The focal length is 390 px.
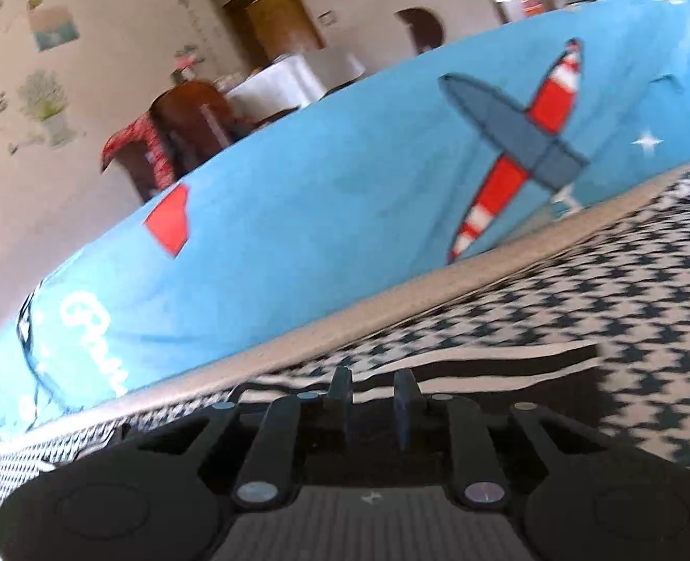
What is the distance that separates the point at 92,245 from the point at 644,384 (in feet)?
1.65

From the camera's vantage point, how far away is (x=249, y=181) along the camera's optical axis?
307 millimetres

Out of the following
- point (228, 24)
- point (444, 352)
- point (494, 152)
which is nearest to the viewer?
point (444, 352)

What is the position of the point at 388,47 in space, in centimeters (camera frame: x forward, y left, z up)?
(326.2, -38.9, 227.2)

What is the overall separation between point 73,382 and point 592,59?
66.9 cm

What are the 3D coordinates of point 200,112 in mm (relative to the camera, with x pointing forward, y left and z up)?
(1267, 541, 620)

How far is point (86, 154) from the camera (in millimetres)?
1568

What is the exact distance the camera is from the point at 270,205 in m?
0.31

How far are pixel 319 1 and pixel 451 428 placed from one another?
4.24 m

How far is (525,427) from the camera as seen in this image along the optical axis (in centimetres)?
7.2

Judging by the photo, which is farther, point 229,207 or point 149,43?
point 149,43

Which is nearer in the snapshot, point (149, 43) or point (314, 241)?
point (314, 241)

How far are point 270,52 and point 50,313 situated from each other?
4142mm

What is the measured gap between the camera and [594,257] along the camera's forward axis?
232 mm

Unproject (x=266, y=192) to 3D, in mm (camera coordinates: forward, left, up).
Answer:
(307, 65, 72)

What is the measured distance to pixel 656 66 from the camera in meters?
0.21

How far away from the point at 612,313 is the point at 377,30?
3.90m

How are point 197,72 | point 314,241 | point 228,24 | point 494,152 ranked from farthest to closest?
point 228,24, point 197,72, point 314,241, point 494,152

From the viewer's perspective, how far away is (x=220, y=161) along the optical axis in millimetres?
317

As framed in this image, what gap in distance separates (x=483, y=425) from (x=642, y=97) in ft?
1.05

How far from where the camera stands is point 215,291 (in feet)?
1.11

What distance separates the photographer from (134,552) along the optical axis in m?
0.04
